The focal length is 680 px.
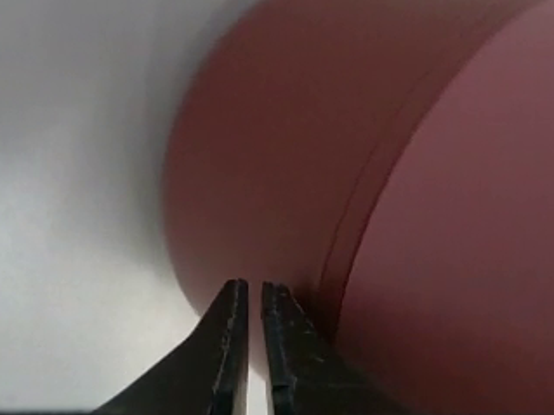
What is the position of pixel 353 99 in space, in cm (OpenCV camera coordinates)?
(1.8, -2.5, 15.8)

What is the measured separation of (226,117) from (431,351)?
91 millimetres

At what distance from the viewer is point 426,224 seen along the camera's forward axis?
0.446 feet

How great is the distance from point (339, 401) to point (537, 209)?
0.203 ft

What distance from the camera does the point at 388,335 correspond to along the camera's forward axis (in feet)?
0.461

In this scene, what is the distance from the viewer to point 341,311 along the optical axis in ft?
0.488

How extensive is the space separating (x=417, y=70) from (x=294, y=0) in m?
0.071

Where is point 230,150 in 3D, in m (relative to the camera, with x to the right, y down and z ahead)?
(-0.013, -0.016, 0.187)

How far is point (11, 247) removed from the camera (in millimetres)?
197

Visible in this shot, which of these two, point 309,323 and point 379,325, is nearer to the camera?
point 309,323

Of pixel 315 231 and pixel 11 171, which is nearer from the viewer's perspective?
pixel 315 231

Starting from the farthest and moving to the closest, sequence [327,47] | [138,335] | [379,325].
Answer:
1. [138,335]
2. [327,47]
3. [379,325]

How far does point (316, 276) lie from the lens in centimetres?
15.5

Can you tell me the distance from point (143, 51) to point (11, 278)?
0.078m

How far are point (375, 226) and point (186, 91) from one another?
95mm

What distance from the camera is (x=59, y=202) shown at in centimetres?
20.1

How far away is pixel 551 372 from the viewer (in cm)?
11.8

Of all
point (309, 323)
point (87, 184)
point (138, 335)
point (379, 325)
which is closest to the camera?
point (309, 323)

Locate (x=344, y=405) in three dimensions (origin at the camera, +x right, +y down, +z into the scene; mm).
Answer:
(8, 24, 82)

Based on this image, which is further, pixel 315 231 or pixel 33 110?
pixel 33 110

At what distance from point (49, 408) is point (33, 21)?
0.412ft

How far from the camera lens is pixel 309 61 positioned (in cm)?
17.7

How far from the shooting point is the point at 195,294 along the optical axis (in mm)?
213
